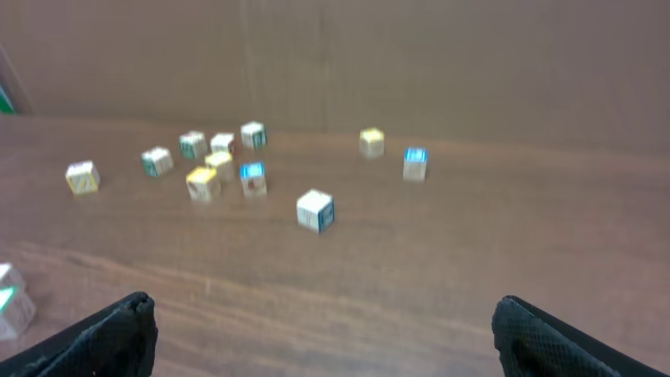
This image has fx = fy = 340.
How wide do my fingers need to spread to hold the blue-faced cube at (315, 205)?
Answer:
4.0 cm
Does the green-faced cube at (192, 140) have a width larger than 2.2 cm?
Answer:
Yes
What depth does the camera see the green-faced cube at (192, 140) at?
Answer:
54.1 cm
